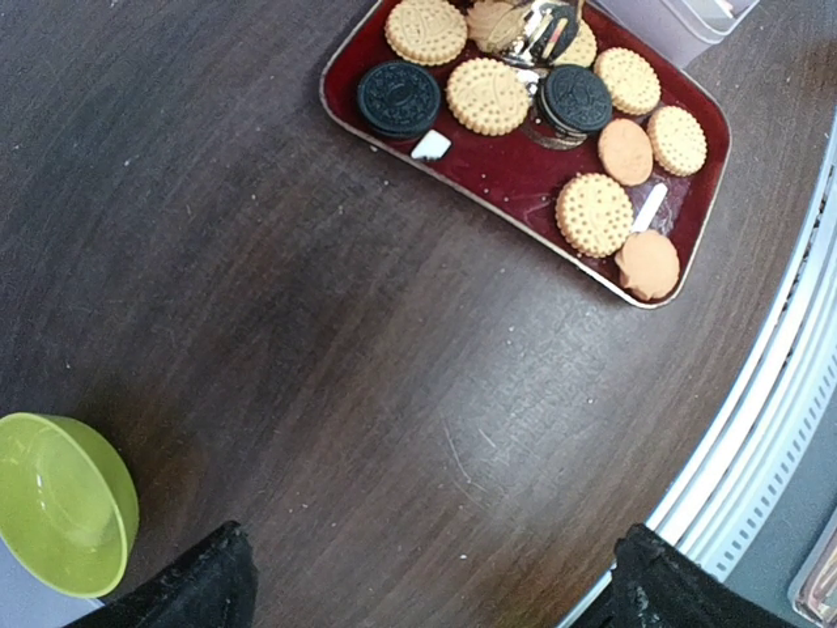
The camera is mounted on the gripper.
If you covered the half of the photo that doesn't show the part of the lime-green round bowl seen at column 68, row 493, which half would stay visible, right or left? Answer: left
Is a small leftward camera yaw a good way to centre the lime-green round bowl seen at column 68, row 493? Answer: yes
